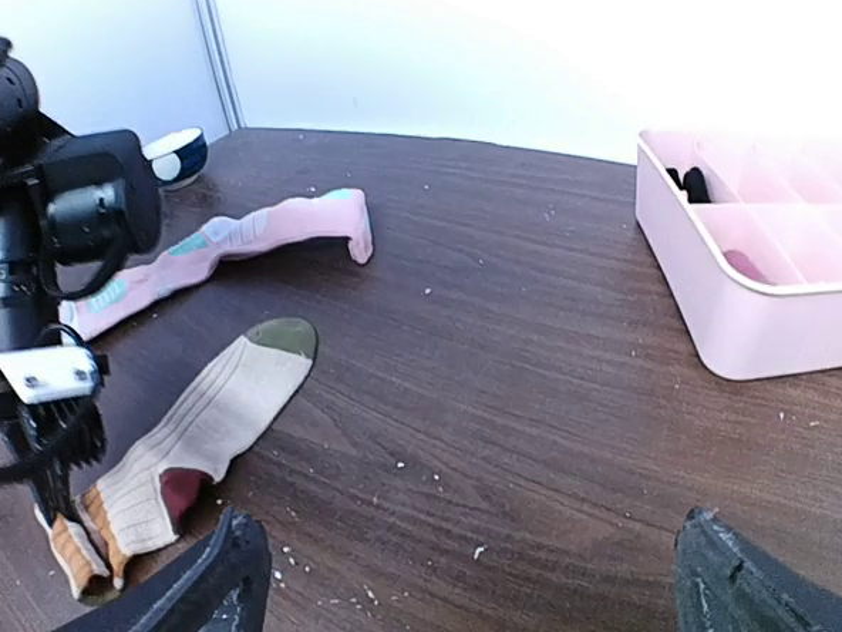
The lateral offset of the beige sock at pixel (134, 507) from the gripper fingertips is 195 millimeters left.
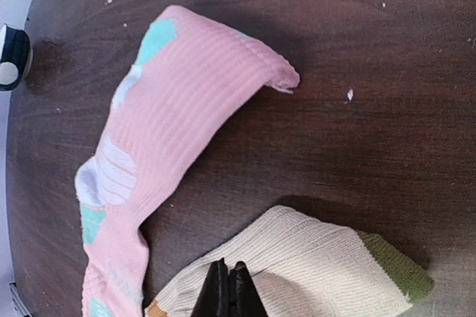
The lateral offset of the ribbed beige fabric sock at pixel (318, 270) from the gripper fingertips is 43 millimeters right.
